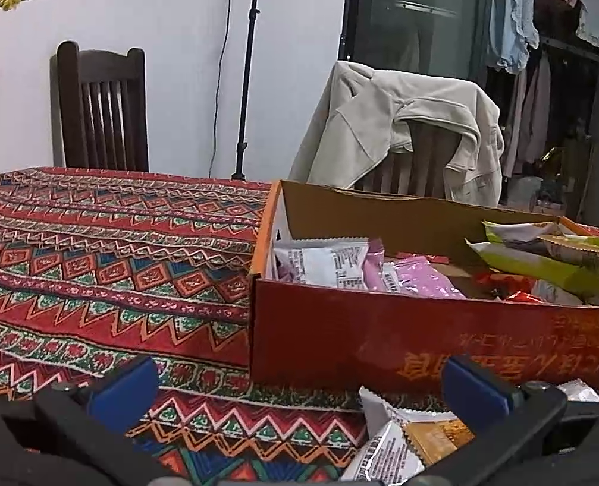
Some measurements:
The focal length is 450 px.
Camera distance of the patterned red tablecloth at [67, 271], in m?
Close to 0.35m.
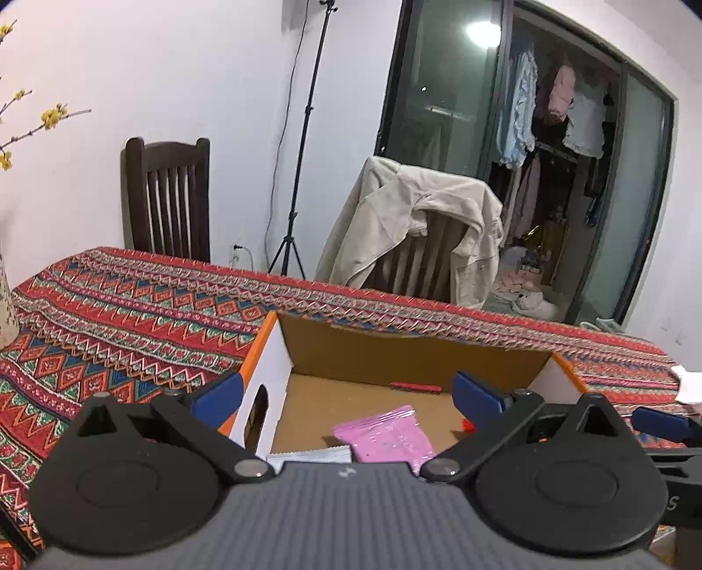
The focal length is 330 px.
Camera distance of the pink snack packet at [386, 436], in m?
Close to 0.25m.
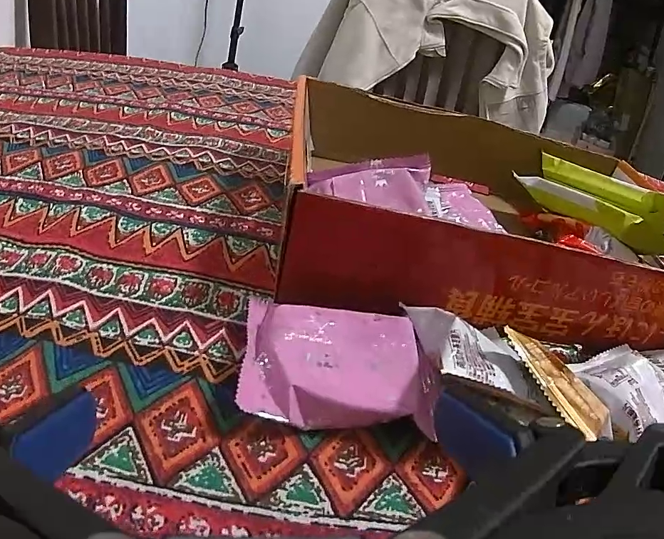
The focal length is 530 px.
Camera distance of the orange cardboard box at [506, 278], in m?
Close to 0.27m.
